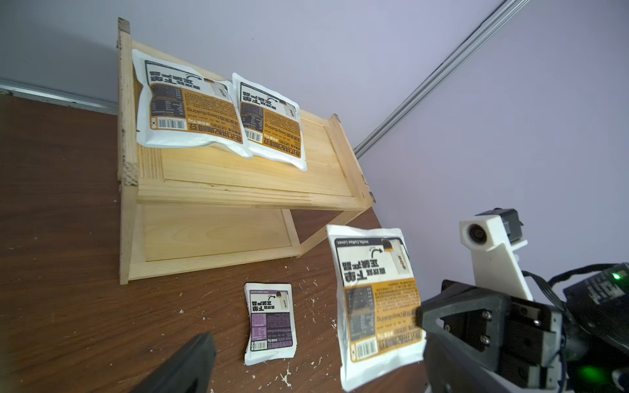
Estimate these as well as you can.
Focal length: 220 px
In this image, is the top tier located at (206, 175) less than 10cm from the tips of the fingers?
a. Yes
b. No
b. No
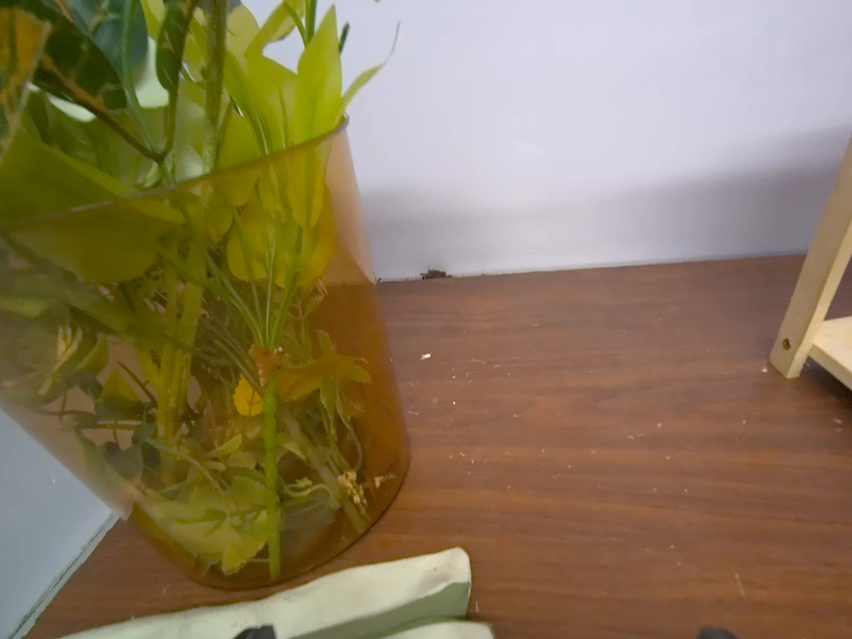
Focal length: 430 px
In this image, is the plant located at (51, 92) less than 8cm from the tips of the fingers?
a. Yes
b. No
b. No
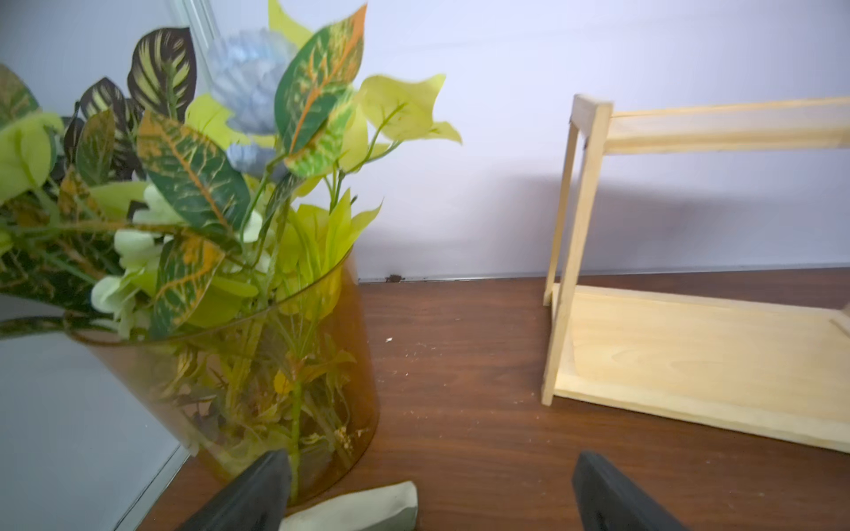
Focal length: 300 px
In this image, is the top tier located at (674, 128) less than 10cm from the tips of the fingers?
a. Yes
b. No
b. No
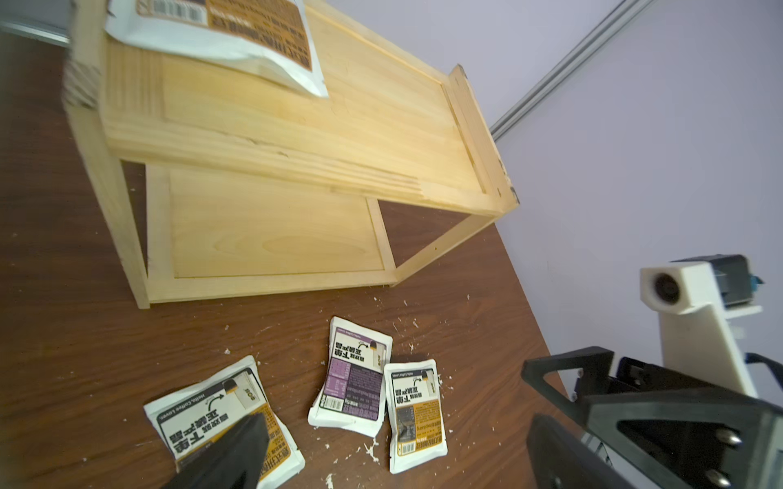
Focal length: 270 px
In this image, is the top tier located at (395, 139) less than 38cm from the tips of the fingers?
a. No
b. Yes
b. Yes
